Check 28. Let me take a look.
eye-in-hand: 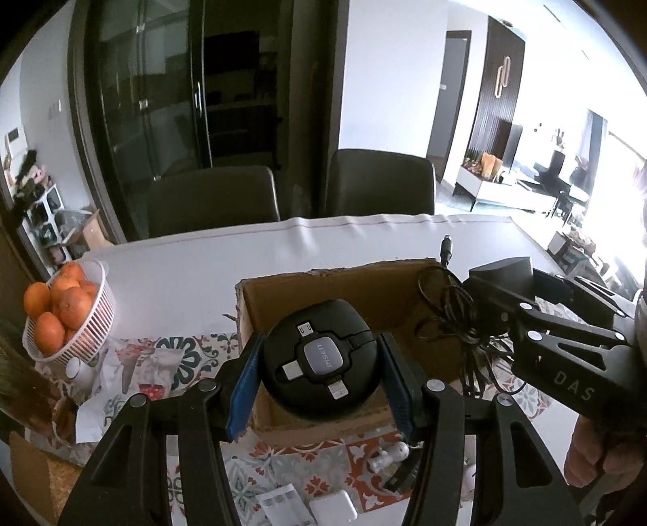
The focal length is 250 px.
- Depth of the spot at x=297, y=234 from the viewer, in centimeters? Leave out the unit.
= 55.3
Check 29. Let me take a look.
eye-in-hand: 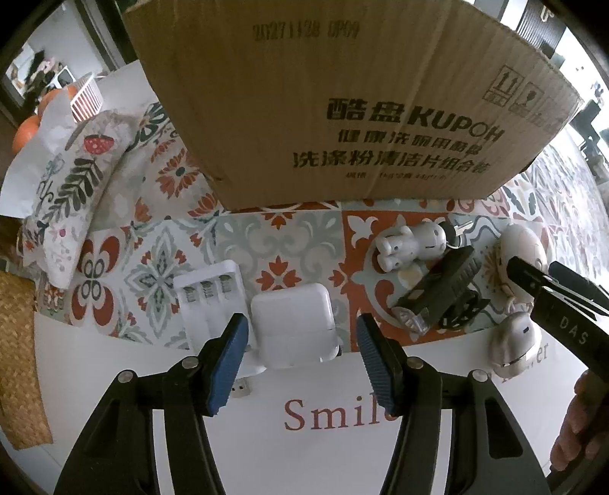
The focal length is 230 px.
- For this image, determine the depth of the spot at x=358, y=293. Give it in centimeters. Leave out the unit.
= 15.1
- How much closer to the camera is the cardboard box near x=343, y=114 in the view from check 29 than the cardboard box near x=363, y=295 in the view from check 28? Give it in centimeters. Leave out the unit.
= 20.1
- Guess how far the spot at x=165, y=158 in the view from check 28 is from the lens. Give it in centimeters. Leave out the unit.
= 114.7
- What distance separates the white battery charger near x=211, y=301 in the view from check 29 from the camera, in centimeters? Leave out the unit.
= 14.5
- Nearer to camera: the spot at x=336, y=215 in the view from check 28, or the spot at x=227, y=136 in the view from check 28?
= spot at x=336, y=215 in the view from check 28
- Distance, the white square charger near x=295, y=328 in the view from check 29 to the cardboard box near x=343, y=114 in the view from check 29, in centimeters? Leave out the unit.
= 10.5
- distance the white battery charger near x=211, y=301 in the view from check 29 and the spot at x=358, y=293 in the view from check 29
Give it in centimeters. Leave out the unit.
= 9.7
